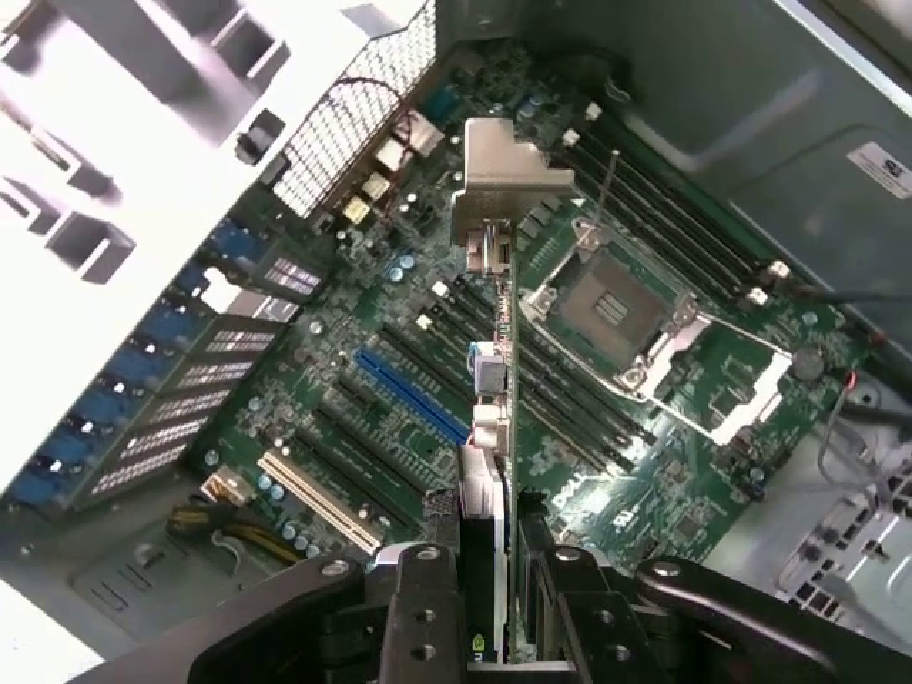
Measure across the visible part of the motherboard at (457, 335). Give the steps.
Physical size ≈ 30.6 cm
Opposite edges: (320, 210), (703, 558)
Apparent size = √((703 − 320)² + (558 − 210)²) = 517 px
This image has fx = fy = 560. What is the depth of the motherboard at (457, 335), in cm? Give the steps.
Distance = focal length × physical size / apparent size = 560 × 30.6 / 517 = 33.1 cm
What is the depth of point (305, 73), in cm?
18.7
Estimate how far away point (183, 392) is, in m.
0.254
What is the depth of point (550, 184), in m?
0.119
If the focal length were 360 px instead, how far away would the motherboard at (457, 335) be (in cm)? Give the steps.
Distance = focal length × physical size / apparent size = 360 × 30.6 / 517 = 21.3 cm
